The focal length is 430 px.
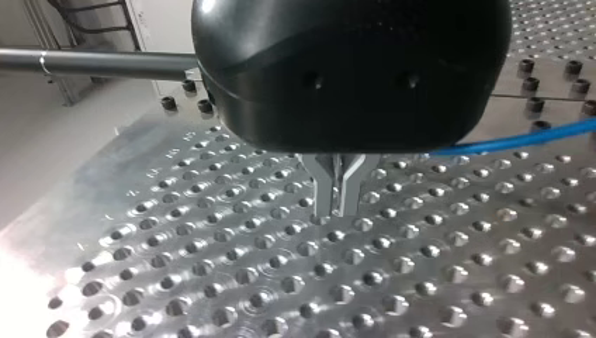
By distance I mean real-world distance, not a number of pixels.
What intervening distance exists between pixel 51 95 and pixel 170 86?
69.1 cm

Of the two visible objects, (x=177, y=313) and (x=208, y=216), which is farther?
(x=208, y=216)

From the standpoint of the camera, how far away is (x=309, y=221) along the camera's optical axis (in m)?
0.197

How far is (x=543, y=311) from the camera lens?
5.86 inches

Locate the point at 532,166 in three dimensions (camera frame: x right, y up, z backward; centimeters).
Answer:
(11.5, 0.8, -21.6)

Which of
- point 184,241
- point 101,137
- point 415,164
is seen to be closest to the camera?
point 184,241

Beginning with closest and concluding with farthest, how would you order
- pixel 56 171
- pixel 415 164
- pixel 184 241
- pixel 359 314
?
pixel 359 314 → pixel 184 241 → pixel 415 164 → pixel 56 171

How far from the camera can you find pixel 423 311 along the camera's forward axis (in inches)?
6.03

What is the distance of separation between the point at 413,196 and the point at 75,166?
165.4 cm

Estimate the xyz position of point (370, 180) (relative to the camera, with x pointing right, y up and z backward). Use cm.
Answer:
(3.5, 0.1, -21.9)

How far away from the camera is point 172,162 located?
0.251 metres

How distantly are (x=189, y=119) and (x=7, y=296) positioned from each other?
15.5 centimetres

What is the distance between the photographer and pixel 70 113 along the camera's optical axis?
193.7 centimetres

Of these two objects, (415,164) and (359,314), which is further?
(415,164)

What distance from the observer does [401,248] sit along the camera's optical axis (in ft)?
0.586

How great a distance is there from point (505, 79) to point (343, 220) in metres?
0.181

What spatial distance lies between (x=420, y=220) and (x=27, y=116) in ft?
7.318

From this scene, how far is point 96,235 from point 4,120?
2.180 m

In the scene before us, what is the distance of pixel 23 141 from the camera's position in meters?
1.773

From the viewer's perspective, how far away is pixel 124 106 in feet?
6.372

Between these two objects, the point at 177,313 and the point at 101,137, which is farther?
the point at 101,137

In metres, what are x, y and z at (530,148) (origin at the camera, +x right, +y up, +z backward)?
(0.122, 0.018, -0.229)

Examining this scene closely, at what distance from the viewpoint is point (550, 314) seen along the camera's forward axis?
0.148 m
